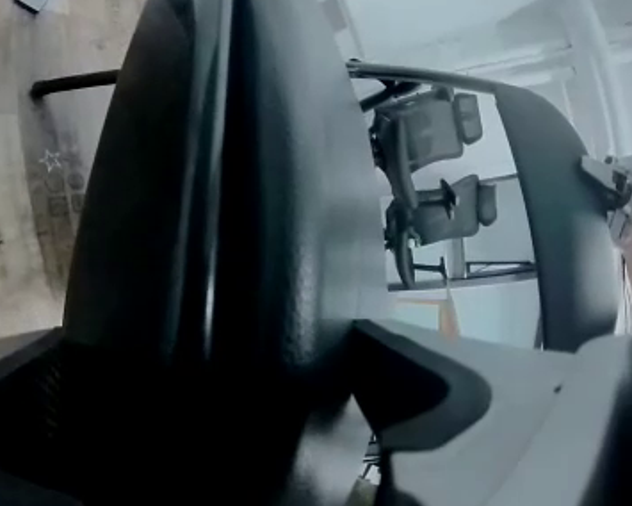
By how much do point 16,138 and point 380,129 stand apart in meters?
1.522

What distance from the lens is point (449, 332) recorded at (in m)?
2.228

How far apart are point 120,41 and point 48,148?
1.012 feet

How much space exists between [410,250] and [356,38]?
136.4 cm

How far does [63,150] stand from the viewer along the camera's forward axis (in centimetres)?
26.9

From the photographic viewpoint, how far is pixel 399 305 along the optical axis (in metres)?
2.989

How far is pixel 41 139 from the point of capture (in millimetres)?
231

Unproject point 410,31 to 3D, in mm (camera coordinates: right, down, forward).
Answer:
(641, -1196, 1280)

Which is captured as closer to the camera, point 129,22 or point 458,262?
point 129,22

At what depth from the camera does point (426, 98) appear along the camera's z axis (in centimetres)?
166.7

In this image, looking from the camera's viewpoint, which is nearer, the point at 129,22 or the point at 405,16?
the point at 129,22

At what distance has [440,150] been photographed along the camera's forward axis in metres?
1.876

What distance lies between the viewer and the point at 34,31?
173 millimetres

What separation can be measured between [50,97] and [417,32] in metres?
1.776

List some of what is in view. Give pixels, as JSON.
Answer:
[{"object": "backrest", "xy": [567, 232]}, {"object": "seat", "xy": [219, 214]}]

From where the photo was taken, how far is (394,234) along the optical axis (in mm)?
1835

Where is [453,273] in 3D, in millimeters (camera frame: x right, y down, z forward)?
(1364, 227, 2782)

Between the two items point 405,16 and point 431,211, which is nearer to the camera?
point 405,16
